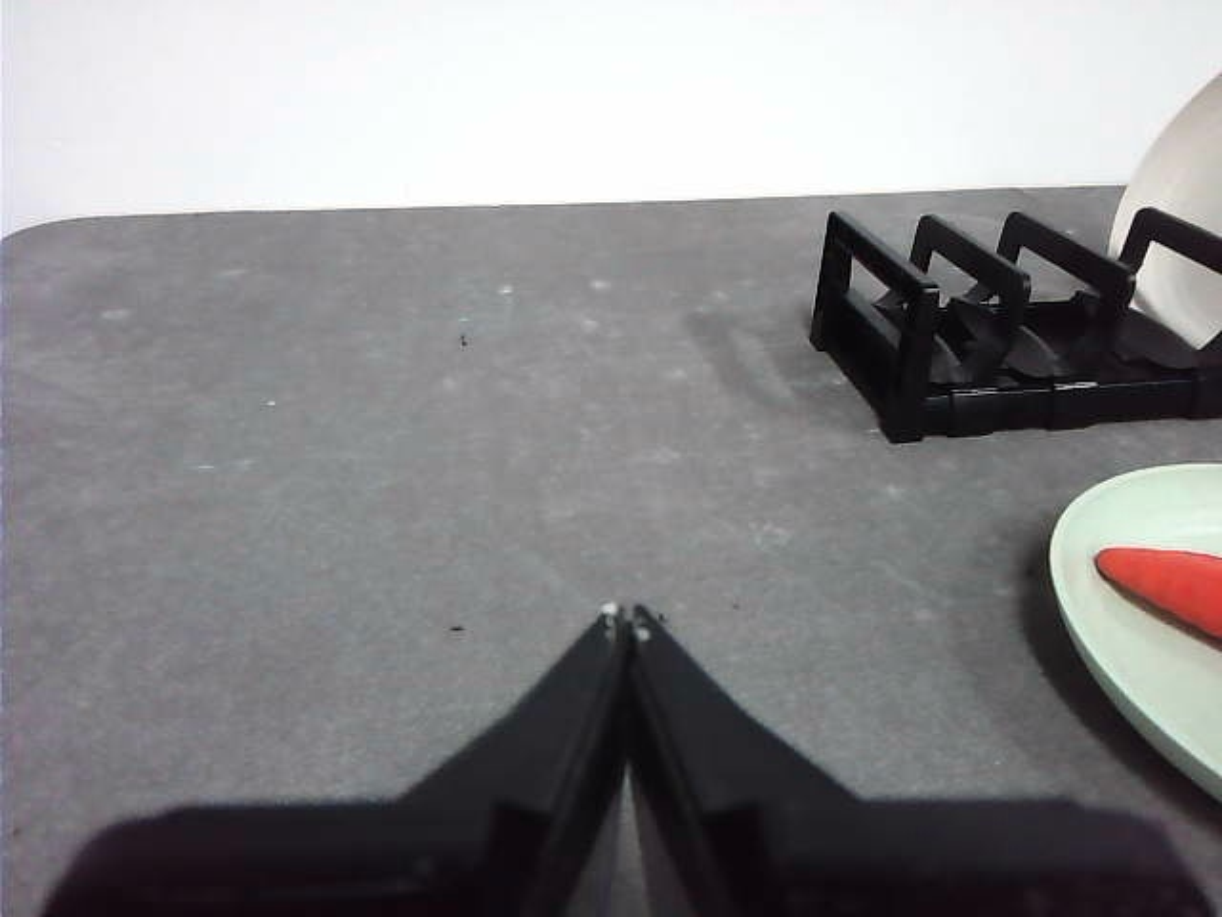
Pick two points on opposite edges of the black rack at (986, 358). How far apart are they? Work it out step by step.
Physical span ≈ 18.7 cm
Edge pixels: (812, 327), (1159, 323)
Apparent span = sqrt((1159 - 812)^2 + (327 - 323)^2) = 347 px
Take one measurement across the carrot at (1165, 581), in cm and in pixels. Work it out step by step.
Physical span ≈ 2.1 cm
Edge pixels: (1154, 604), (1181, 551)
Apparent span = sqrt((1181 - 1154)^2 + (604 - 551)^2) = 59 px
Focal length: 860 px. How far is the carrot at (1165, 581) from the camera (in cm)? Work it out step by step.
Depth = focal length * physical span / apparent span = 860 * 2.1 / 59 = 30.6 cm
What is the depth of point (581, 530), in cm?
35.8
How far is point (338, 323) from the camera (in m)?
0.528
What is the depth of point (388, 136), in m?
0.707
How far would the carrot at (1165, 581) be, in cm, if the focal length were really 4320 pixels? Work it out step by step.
Depth = focal length * physical span / apparent span = 4320 * 2.1 / 59 = 153.8 cm
